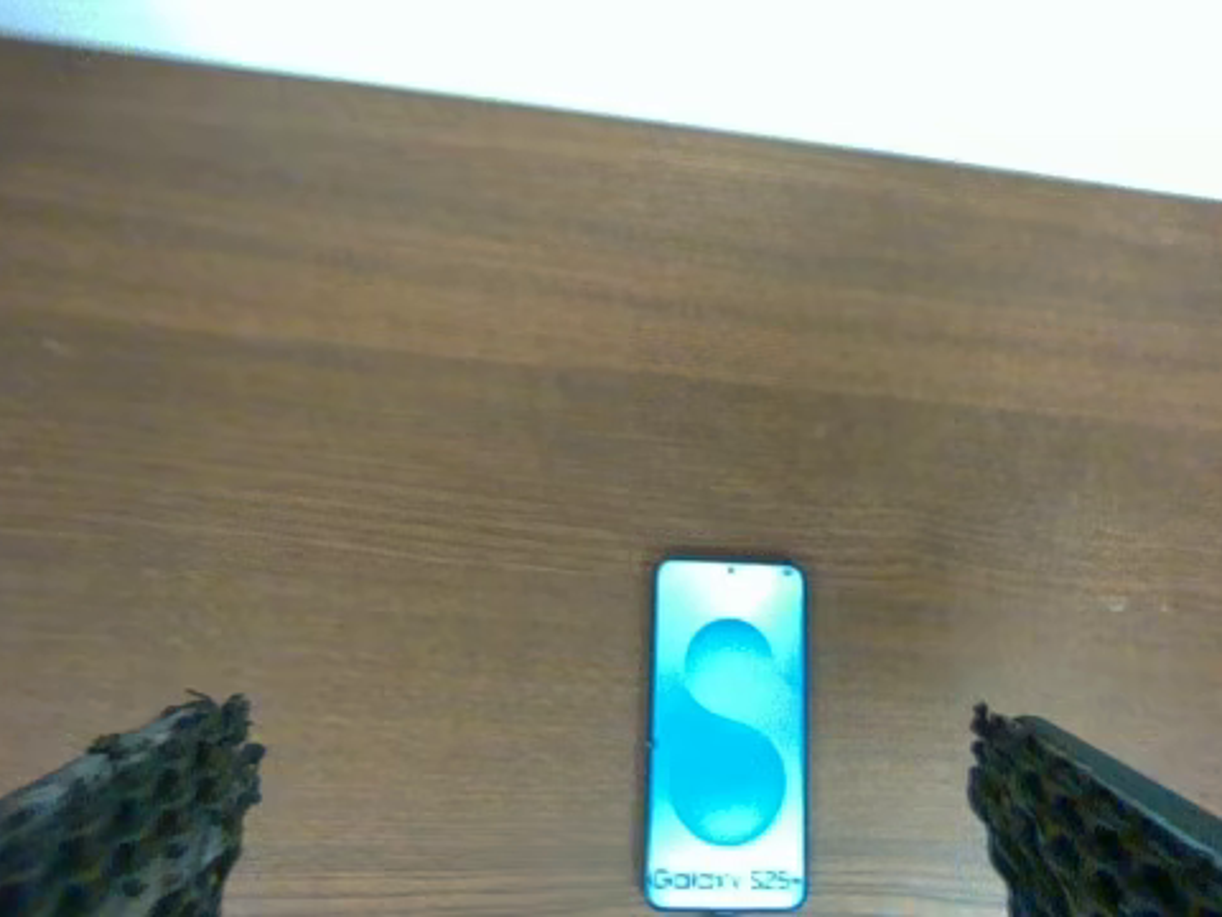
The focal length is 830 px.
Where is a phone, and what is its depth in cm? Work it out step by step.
Pixel: (726, 729)
Edges: (647, 733), (805, 737)
Apparent size = sqrt((805 - 647)**2 + (737 - 733)**2) = 158 px
Physical size ~ 7.5 cm
Depth = focal length * physical size / apparent size = 830 * 7.5 / 158 = 39.4 cm
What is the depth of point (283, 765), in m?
0.368
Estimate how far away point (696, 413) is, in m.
0.430
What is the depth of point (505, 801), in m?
0.377
